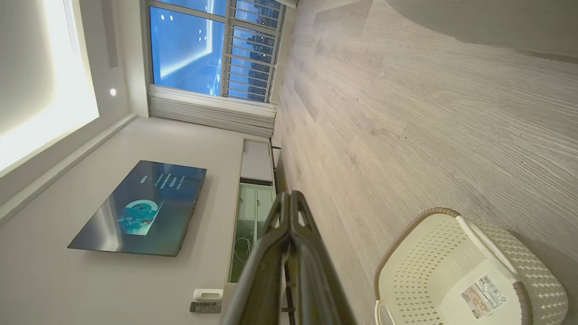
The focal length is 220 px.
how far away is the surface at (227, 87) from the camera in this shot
4.170 m
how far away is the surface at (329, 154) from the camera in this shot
1.381 m
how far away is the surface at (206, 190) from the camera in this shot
2.511 m
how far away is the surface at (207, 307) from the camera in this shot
1.441 m
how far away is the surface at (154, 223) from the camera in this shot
1.859 m
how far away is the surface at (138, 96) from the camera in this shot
3.732 m
